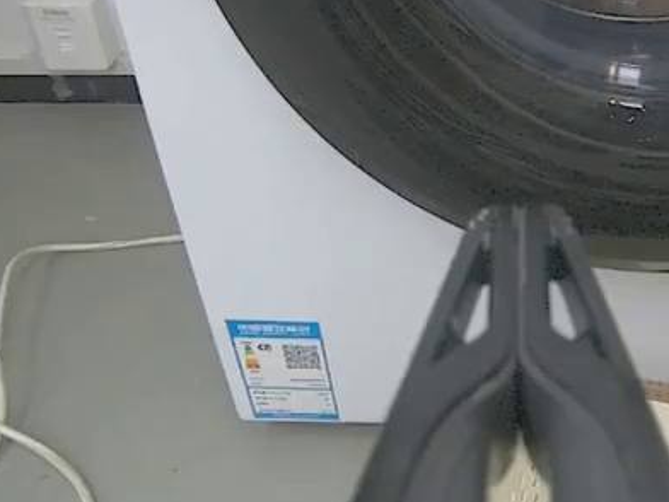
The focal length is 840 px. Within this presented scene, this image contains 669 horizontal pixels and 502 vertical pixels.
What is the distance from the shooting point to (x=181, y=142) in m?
0.542

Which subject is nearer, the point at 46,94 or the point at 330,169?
the point at 330,169

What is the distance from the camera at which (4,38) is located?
1.223 meters

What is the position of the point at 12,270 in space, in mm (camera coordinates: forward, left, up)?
(975, 329, -18)

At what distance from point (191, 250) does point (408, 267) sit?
0.478 ft

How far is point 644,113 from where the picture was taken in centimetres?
43.9

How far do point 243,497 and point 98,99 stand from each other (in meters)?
0.726

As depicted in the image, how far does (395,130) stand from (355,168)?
0.067 m

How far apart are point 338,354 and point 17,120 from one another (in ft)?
2.557

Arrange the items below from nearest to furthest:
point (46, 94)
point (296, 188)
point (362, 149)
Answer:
point (362, 149) → point (296, 188) → point (46, 94)

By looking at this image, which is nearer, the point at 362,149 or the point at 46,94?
the point at 362,149

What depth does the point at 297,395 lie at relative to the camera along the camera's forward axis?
26.77 inches

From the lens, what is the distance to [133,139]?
1.146 metres

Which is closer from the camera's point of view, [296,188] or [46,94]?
[296,188]

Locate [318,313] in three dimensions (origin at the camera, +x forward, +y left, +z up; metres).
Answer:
(0.617, 0.010, -0.044)

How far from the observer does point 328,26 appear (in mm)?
438

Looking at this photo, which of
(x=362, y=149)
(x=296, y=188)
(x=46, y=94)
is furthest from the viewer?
(x=46, y=94)

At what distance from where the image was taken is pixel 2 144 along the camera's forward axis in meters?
1.193

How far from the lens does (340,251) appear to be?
0.576 metres

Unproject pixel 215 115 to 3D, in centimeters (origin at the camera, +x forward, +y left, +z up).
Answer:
(52.3, 6.9, 8.1)

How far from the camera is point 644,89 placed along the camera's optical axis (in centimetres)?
44.9

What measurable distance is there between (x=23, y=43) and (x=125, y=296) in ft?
1.623

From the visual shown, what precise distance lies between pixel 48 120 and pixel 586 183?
3.093ft
